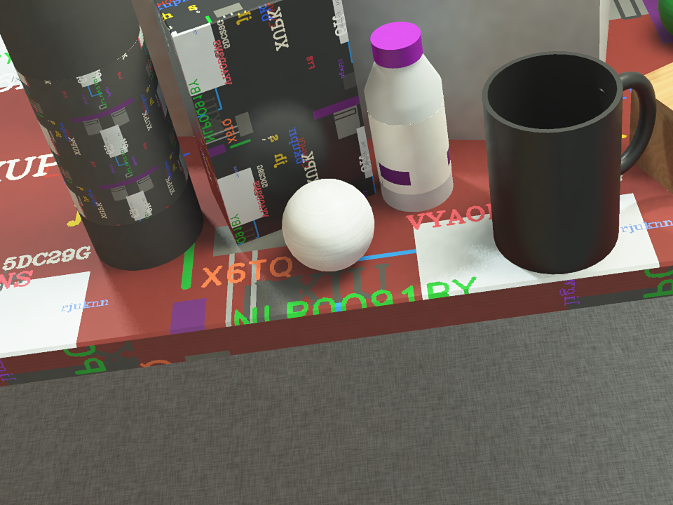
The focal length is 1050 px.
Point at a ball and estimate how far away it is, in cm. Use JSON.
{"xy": [328, 225], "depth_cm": 61.8}
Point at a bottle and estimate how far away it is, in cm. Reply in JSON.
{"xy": [407, 120], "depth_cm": 63.5}
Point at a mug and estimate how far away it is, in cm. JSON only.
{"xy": [559, 167], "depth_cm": 56.8}
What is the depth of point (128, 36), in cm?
59.5
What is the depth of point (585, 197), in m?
0.585
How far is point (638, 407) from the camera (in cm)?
155.9
